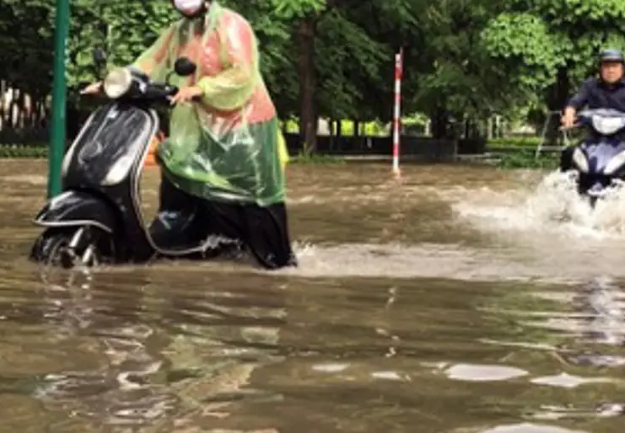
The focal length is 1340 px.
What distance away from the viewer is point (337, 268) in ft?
25.8

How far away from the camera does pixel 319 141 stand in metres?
41.0

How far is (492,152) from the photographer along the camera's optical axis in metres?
47.4

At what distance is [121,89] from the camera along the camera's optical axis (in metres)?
7.27

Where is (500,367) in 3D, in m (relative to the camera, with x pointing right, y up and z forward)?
(0.66, -0.53, 4.71)

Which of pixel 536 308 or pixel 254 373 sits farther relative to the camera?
pixel 536 308

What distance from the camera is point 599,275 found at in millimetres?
7720

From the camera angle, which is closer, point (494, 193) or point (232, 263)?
point (232, 263)

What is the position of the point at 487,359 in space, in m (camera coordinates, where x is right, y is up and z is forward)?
(0.64, -0.52, 4.88)

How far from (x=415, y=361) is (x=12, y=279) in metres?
2.83

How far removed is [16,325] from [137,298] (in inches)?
39.3

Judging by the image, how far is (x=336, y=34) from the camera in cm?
3309

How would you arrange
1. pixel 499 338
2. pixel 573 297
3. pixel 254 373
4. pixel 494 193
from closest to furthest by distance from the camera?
pixel 254 373 → pixel 499 338 → pixel 573 297 → pixel 494 193

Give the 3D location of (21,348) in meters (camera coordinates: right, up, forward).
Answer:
(-1.04, -0.47, 4.84)

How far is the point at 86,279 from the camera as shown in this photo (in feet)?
22.9

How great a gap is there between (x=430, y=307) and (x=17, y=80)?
34.7m

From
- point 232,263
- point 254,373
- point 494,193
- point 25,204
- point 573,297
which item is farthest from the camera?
point 494,193

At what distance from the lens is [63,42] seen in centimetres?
1019

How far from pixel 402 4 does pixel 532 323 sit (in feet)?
85.5

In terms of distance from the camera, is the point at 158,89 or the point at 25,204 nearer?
the point at 158,89

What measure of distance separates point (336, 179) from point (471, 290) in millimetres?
13896

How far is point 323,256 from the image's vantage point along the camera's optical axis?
28.2ft

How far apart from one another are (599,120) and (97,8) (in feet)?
62.0
